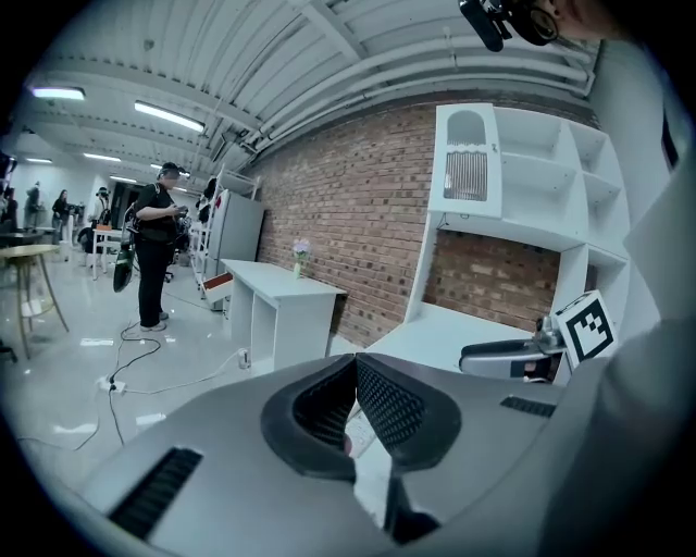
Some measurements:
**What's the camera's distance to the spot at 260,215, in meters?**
1.937 m

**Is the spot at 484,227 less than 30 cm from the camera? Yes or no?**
no

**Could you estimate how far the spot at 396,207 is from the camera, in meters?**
1.054 m

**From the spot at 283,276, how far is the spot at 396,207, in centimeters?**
100.9 cm

